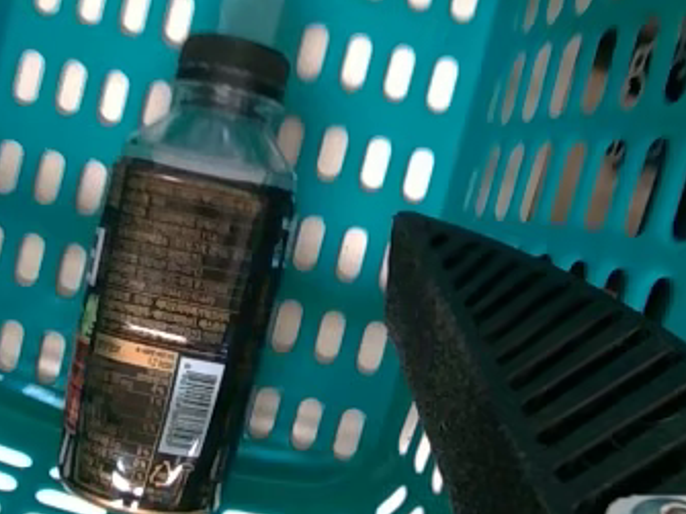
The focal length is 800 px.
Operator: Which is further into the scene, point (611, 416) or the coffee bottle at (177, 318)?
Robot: That's the coffee bottle at (177, 318).
